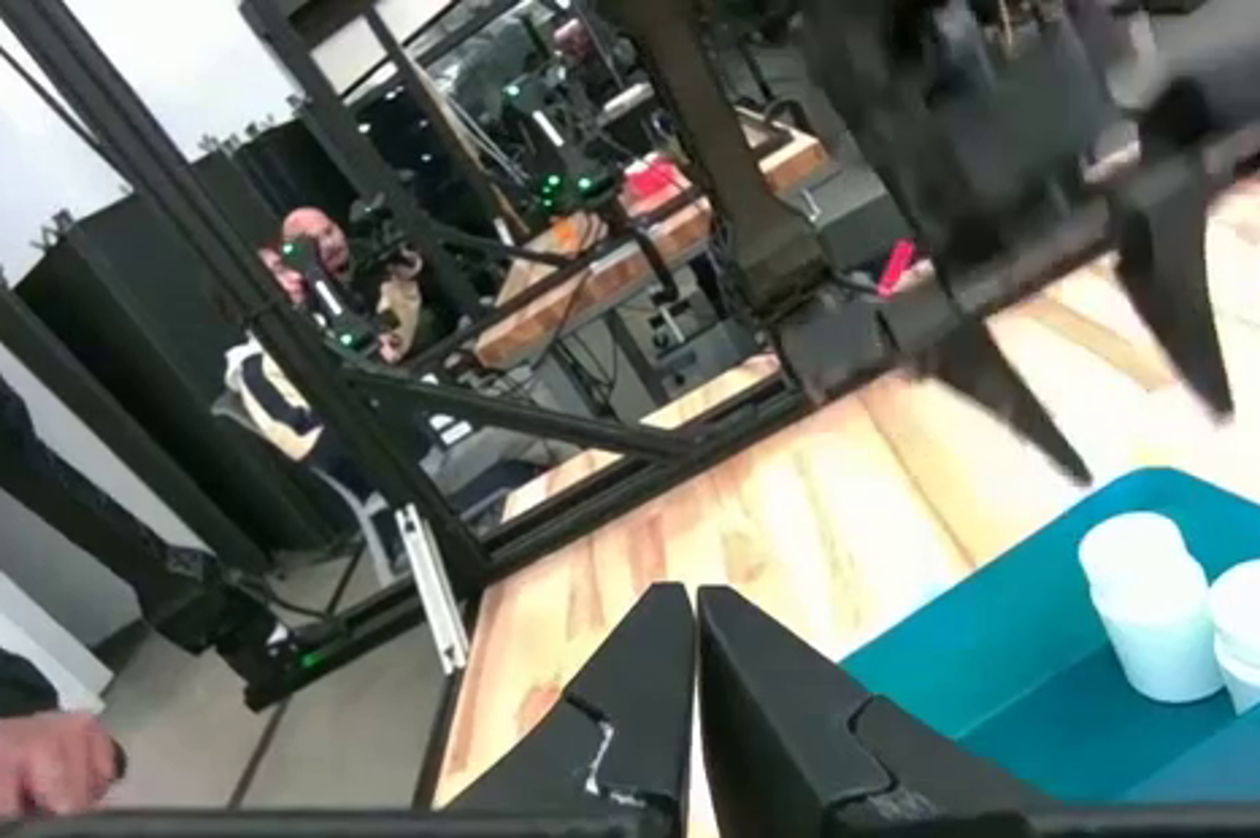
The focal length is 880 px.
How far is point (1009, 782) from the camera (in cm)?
6.2
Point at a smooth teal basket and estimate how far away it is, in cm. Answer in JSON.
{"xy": [993, 663], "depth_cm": 38.7}
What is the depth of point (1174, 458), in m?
0.467
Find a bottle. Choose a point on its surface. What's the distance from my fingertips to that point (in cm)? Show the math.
Where the fingertips would meet: pixel (709, 633), depth ≈ 10.9 cm
Bottle: pixel (1145, 571), depth ≈ 32.6 cm
Forward = object depth − fingertip depth = 32.6 − 10.9 = 21.7 cm
Right of the fingertips ≈ 18.4 cm
Down from the fingertips ≈ 1.5 cm
Total distance = √(forward² + right² + down²) = √(21.7² + 18.4² + 1.5²) = 28.5 cm
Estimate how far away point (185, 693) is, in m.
3.662
